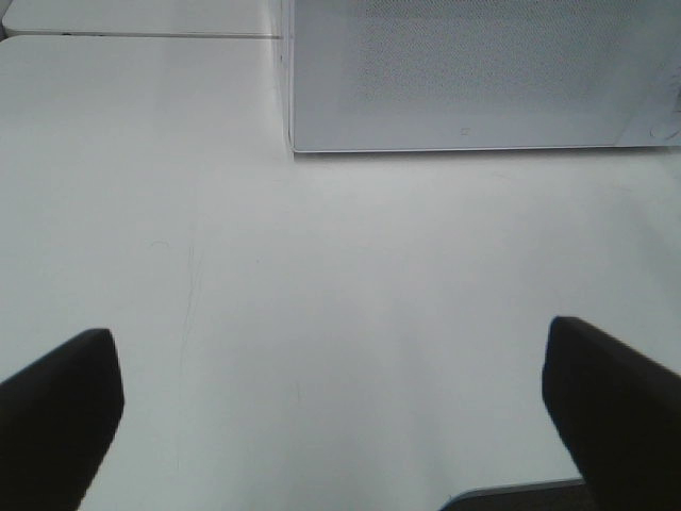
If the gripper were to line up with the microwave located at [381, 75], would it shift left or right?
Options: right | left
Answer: right
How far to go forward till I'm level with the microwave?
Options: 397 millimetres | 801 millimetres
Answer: 397 millimetres
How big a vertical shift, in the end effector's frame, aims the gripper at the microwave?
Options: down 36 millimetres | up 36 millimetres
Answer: up 36 millimetres
